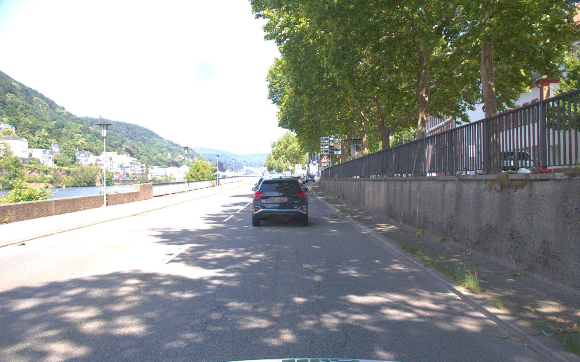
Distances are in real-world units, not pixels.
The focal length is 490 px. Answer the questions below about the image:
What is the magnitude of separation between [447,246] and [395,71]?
15725 millimetres

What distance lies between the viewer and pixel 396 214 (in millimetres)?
15741

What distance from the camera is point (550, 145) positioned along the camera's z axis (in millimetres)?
6983

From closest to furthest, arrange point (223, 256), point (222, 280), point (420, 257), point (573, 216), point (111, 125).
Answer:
1. point (573, 216)
2. point (222, 280)
3. point (420, 257)
4. point (223, 256)
5. point (111, 125)

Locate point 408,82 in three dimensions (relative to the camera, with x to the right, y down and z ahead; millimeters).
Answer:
(6499, -5199, 27785)

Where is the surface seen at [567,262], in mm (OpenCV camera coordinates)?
(3468, 1027, 6192)

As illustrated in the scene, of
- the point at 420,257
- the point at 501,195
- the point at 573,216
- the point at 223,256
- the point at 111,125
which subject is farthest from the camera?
the point at 111,125

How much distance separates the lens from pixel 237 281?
721 centimetres

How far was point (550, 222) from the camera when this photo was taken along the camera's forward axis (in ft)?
21.8

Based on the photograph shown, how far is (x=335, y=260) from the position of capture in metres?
9.10

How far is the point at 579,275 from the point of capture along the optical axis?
5954 mm

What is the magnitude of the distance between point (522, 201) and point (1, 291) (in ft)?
25.1

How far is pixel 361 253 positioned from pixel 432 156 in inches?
153

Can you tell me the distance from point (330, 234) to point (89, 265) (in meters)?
6.43

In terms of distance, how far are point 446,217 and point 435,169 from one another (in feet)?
5.66

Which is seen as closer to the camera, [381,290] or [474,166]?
[381,290]

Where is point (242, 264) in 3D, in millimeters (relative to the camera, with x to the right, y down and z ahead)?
(-911, 1449, 8562)

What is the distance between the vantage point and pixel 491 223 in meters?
8.57

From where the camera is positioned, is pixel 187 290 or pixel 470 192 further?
pixel 470 192

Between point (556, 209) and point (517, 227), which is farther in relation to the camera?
point (517, 227)

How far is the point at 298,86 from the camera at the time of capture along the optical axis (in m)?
33.4

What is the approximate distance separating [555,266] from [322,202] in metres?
23.2

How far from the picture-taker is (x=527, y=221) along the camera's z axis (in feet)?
23.8
